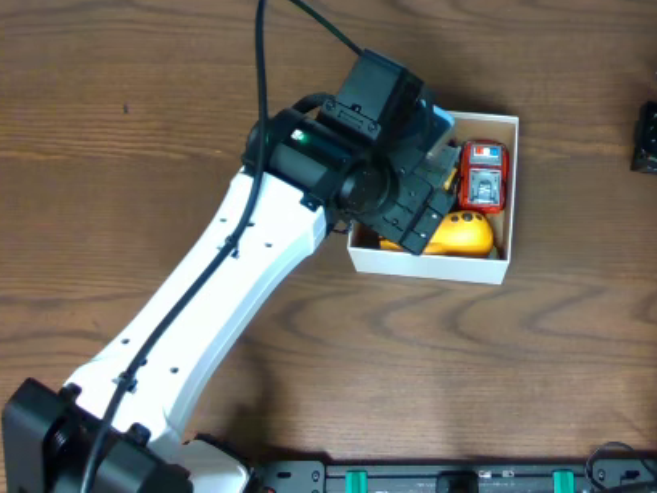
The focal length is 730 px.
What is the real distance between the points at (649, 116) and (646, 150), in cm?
4.1
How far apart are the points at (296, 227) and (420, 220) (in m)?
0.223
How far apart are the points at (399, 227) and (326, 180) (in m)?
0.187
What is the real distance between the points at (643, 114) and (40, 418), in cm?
66.1
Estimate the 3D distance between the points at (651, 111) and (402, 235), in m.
0.344
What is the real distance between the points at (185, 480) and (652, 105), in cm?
61.9
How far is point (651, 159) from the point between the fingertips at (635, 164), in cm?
10.0
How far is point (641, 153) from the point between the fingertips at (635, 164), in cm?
10.2
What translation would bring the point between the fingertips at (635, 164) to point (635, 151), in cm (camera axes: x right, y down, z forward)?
-2.9, -0.9, -9.9
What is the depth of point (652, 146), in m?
0.808
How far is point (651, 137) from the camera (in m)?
0.811
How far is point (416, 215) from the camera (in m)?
0.659
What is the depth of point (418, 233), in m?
0.678
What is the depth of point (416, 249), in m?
0.677
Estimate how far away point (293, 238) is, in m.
0.472
